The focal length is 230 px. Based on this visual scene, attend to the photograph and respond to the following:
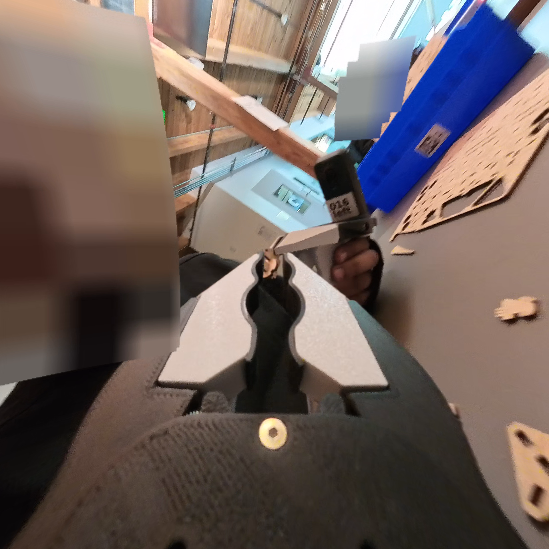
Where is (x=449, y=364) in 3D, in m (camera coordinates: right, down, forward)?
(0.105, 0.054, 0.138)

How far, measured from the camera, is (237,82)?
4063 millimetres

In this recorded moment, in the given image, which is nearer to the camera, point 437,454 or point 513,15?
point 437,454

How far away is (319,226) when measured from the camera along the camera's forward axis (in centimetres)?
19.9

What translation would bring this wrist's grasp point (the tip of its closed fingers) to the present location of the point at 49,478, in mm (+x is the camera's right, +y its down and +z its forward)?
(-186, 183, 38)

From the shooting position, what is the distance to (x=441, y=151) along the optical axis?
38.6 cm

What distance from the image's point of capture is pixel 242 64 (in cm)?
389.5

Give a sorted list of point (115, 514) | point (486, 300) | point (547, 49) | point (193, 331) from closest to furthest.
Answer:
point (115, 514), point (193, 331), point (486, 300), point (547, 49)

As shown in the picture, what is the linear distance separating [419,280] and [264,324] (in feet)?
0.732

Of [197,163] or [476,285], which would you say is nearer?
[476,285]

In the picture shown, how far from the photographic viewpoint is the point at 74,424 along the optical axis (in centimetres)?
22.3

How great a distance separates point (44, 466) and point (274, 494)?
0.910 ft

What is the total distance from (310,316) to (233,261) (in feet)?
1.232

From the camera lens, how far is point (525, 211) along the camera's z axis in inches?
6.17

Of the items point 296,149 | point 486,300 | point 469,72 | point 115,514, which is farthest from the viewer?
point 296,149

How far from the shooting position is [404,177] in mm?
424

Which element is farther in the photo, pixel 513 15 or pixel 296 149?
pixel 296 149

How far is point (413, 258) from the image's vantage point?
0.259 m

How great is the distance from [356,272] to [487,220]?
10.9 cm

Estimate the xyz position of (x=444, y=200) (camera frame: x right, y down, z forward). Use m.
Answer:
(0.198, -0.086, 0.268)

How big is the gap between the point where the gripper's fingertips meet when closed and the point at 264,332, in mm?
226

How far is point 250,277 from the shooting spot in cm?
10.6

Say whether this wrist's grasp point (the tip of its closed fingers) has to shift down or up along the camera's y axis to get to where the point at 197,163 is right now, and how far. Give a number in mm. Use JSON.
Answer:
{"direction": "up", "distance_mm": 2161}

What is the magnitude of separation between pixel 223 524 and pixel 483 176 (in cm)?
31.5

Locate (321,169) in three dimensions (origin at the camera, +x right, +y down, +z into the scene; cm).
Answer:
(5.7, -12.7, 27.9)

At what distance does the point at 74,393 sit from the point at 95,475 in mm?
277

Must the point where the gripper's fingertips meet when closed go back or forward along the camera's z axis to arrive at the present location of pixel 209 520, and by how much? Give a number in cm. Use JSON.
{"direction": "back", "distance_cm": 11.4}
